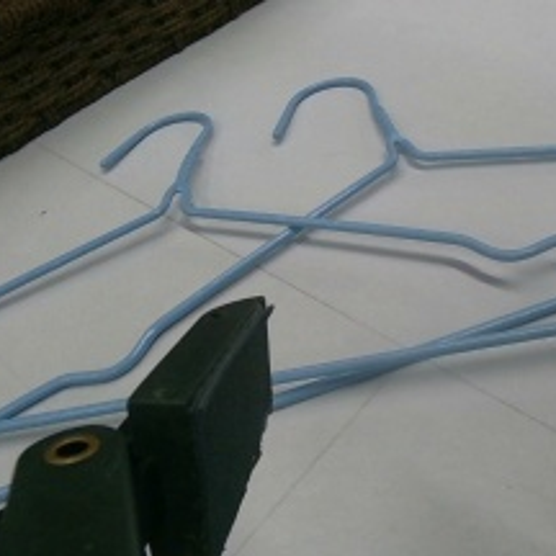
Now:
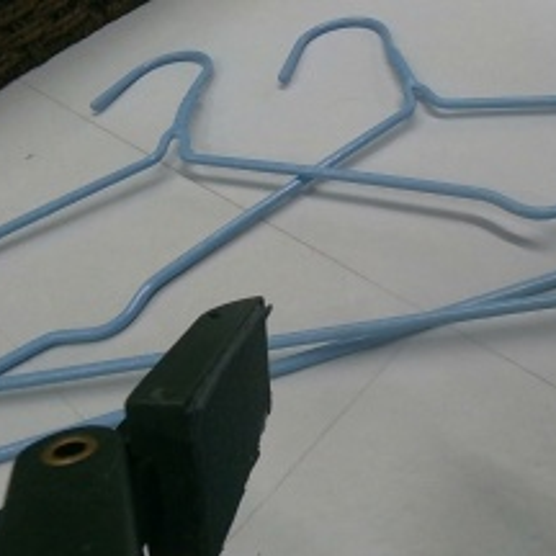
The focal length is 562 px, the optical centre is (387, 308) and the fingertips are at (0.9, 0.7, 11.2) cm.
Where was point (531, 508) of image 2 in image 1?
[504, 527]
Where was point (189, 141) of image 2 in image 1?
[190, 196]
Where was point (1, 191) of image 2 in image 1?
[17, 246]
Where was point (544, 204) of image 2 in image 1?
[514, 247]
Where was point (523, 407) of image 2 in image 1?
[497, 434]
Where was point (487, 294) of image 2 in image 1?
[464, 331]
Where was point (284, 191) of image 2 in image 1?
[277, 240]
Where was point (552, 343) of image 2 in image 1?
[523, 374]
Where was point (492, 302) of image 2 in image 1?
[468, 338]
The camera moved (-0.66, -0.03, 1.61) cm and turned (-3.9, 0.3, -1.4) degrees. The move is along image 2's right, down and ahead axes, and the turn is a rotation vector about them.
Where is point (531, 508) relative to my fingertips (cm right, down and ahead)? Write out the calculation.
Same point in image 1: (504, 527)
Lens distortion: small
Corrected for the turn = (504, 527) rotated by (3.9, -0.3, 1.4) degrees = (493, 486)
Shift in x = 493 - 531 = -38 px
Pixels from centre = 493 - 387 = 106 px
Depth = (focal length * move right - pixels from centre * move ahead) / shift = (562 * (-0.66) - 106 * 1.61) / (-38) = (-370.92 - 170.66) / (-38) = -541.58 / (-38) = 14.3 cm
Right of the camera = (x - centre x) * depth / focal length = (531 - 387) * 14.3 / 562 = 3.7 cm
Down from the camera = (y - centre y) * depth / focal length = (508 - 308) * 14.3 / 562 = 5.1 cm
From the fingertips = (right, down, depth) - fingertips = (3.7, 5.1, 14.3) - (0.9, 0.7, 11.2) = (2.8, 4.4, 3.1) cm
Between the fingers? no
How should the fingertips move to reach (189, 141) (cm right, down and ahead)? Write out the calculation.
Same point in image 1: (190, 196)
Lens distortion: small
Corrected for the turn = (190, 196) rotated by (3.9, -0.3, 1.4) degrees = (187, 150)
Shift in y = 150 - 141 = 9 px, too small to triangulate
Estimated depth ~ 24.9 cm
Right of the camera = (x - centre x) * depth / focal length = (189 - 387) * 24.9 / 562 = -8.8 cm
Down from the camera = (y - centre y) * depth / focal length = (141 - 308) * 24.9 / 562 = -7.4 cm
From the fingertips = (right, down, depth) - fingertips = (-8.8, -7.4, 24.9) - (0.9, 0.7, 11.2) = (-9.7, -8.1, 13.7) cm
Between the fingers? no
